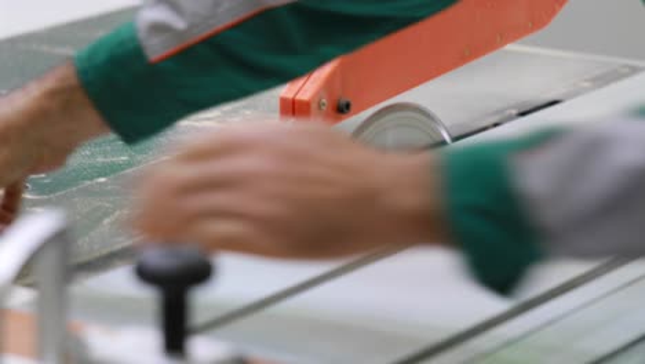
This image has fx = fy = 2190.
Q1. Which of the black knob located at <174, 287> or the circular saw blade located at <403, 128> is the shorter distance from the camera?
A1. the black knob

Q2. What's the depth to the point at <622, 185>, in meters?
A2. 1.266 m

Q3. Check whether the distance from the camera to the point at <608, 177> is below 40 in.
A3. no

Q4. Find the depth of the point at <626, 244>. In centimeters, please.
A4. 129.2 cm

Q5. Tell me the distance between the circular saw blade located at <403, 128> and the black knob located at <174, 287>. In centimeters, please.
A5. 139.3 cm

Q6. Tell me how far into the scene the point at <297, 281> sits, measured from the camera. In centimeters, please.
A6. 196.9 cm

